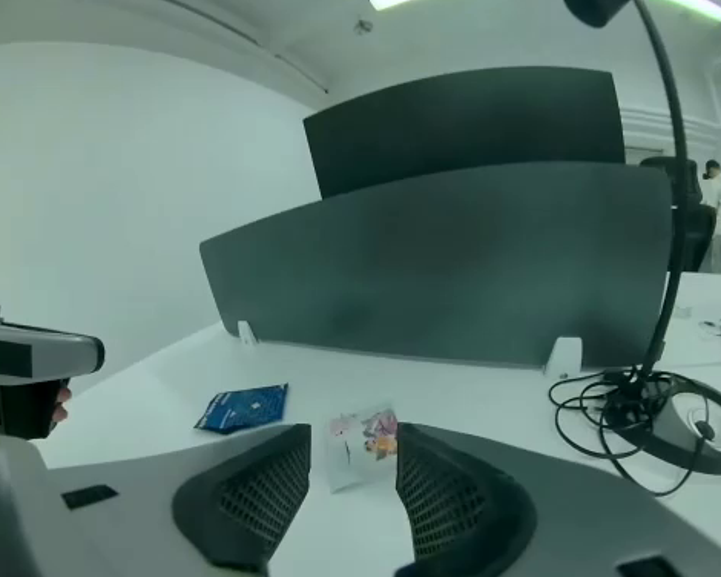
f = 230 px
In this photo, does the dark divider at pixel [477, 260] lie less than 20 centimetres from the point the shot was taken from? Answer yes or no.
no
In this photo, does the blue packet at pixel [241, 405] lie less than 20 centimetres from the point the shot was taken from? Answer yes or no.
no
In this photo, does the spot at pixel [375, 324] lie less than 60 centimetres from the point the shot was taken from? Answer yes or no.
yes
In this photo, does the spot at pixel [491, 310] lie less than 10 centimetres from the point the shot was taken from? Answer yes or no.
no
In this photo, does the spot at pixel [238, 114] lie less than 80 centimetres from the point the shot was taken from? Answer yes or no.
no
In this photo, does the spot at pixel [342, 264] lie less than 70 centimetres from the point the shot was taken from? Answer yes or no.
yes
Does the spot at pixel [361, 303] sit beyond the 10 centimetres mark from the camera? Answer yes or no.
yes
